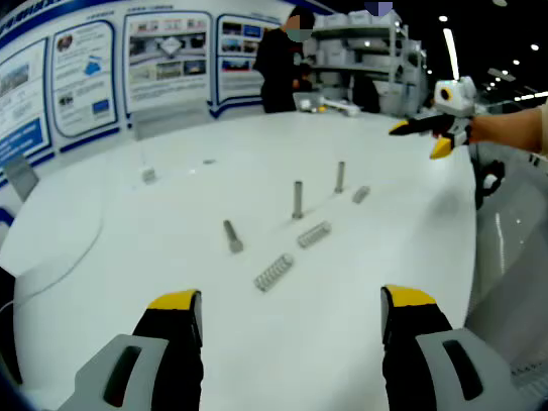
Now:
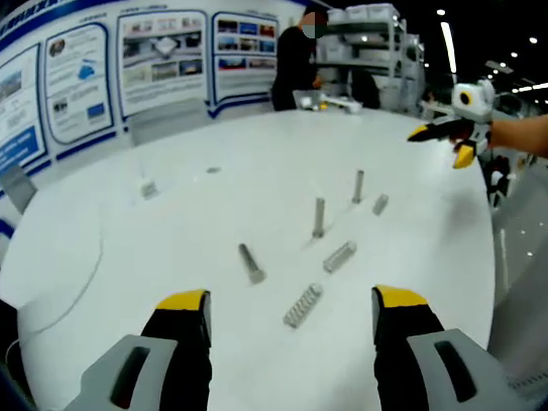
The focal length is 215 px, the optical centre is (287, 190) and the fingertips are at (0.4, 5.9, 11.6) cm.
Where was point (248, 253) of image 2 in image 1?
[231, 228]
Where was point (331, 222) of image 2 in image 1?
[312, 207]
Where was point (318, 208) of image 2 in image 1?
[296, 191]
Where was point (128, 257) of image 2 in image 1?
[125, 232]
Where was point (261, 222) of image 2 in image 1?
[247, 204]
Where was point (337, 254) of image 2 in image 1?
[312, 232]
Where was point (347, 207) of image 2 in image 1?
[329, 196]
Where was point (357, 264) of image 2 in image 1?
[332, 243]
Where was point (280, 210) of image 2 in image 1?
[265, 195]
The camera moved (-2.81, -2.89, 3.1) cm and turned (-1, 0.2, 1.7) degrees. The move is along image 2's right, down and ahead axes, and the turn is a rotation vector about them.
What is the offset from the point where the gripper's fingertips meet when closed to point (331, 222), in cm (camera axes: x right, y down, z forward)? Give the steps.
Match in image 1: (312, 207)
Lens distortion: small
Corrected for the turn = (312, 207) rotated by (1, -0.2, -1.7) degrees = (312, 202)
Parallax in y = 202 - 222 = -20 px
Pixels from centre = 202 - 190 = 12 px
Depth = (focal length * move down - pixels from centre * move ahead) / parallax = (215 * (-2.89) - 12 * 3.1) / (-20) = (-621.35 - 37.2) / (-20) = -658.55 / (-20) = 32.9 cm
Right of the camera: about 7.0 cm
Down from the camera: about 5.0 cm
Offset = (right, down, depth) - fingertips = (7.0, 5.0, 32.9) - (0.4, 5.9, 11.6) = (6.6, -0.9, 21.3) cm
Between the fingers? no
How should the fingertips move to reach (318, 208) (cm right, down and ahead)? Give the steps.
Match in image 1: (296, 191)
Lens distortion: small
Corrected for the turn = (296, 191) rotated by (1, -0.2, -1.7) degrees = (295, 187)
Parallax in x = 295 - 318 = -23 px
Pixels from centre = 295 - 287 = 8 px
Depth = (focal length * move right - pixels from centre * move ahead) / parallax = (215 * (-2.81) - 8 * 3.1) / (-23) = (-604.15 - 24.8) / (-23) = -628.95 / (-23) = 27.3 cm
Right of the camera = (x - centre x) * depth / focal length = (318 - 287) * 27.3 / 215 = 3.9 cm
Down from the camera = (y - centre y) * depth / focal length = (208 - 190) * 27.3 / 215 = 2.3 cm
Offset = (right, down, depth) - fingertips = (3.9, 2.3, 27.3) - (0.4, 5.9, 11.6) = (3.5, -3.6, 15.7) cm
Between the fingers? no
